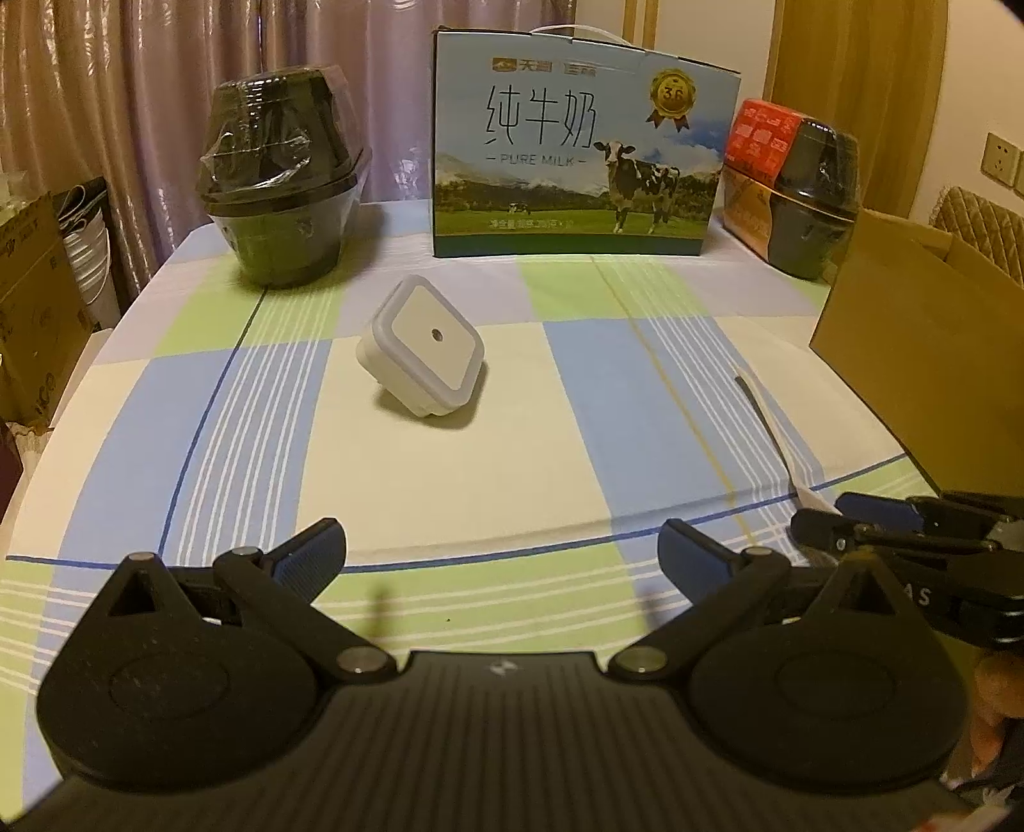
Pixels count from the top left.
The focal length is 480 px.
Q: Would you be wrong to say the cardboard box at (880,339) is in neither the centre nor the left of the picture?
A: no
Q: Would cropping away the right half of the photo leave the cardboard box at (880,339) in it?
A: no
